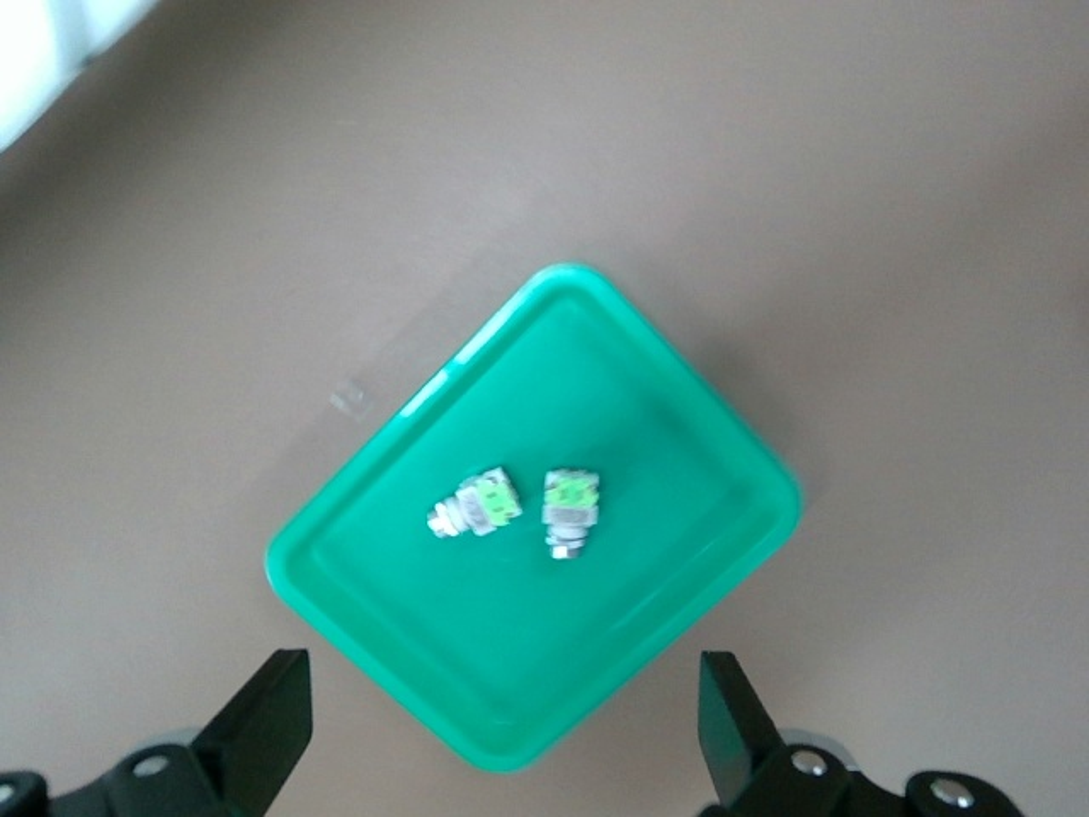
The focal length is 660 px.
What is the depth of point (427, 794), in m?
0.558
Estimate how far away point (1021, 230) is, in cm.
46.7
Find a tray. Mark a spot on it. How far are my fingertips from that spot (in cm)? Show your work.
Where the fingertips would meet: at (508, 665), depth ≈ 16.4 cm
Tray: at (683, 428), depth ≈ 48.7 cm
Forward = object depth - fingertip depth = 48.7 - 16.4 = 32.3 cm
Right of the fingertips ≈ 10.9 cm
Down from the fingertips ≈ -5.3 cm
Straight-line distance = √(forward² + right² + down²) = √(32.3² + 10.9² + (-5.3)²) = 34.5 cm
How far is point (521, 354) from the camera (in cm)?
48.3
